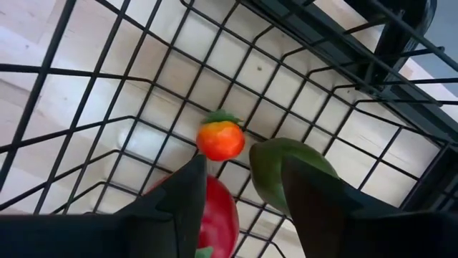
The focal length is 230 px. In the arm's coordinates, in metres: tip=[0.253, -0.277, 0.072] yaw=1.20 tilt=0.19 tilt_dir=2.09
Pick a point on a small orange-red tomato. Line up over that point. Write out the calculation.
Small orange-red tomato: pixel (220, 138)
Spot straight below the gripper: (234, 140)
Offset right in the image ~ -0.009 m
Offset up in the image ~ 0.002 m
Image right, in the arm's axes = (cos(yaw), sin(yaw)) = (cos(1.20), sin(1.20)) = (0.362, 0.932)
Image up, in the arm's axes = (-sin(yaw), cos(yaw)) = (-0.932, 0.362)
Move = offset right * image right + offset up * image up = -0.009 * (0.362, 0.932) + 0.002 * (-0.932, 0.362) = (-0.005, -0.008) m
Target = tip + move = (0.253, -0.277) + (-0.005, -0.008) = (0.248, -0.285) m
Length of the move = sqrt((-0.005)**2 + (-0.008)**2) = 0.009 m
Lined up before moving (within 0.02 m)? 0.009 < 0.02, so yes
